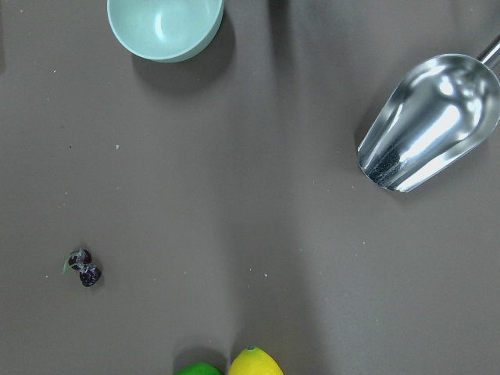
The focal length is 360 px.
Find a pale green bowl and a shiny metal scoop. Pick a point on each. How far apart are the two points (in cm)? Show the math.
Pale green bowl: pixel (160, 30), depth ≈ 44.3 cm
Shiny metal scoop: pixel (441, 111), depth ≈ 36.5 cm
Offset in the image plane ≈ 32.4 cm
Depth offset = 44.3 − 36.5 = 7.8 cm
Straight-line distance = √(offset in the image plane² + depth offset²) = √(32.4² + 7.8²) = 33.3 cm
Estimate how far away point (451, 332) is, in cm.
38.6
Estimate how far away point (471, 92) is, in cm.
35.5
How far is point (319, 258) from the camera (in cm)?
41.3
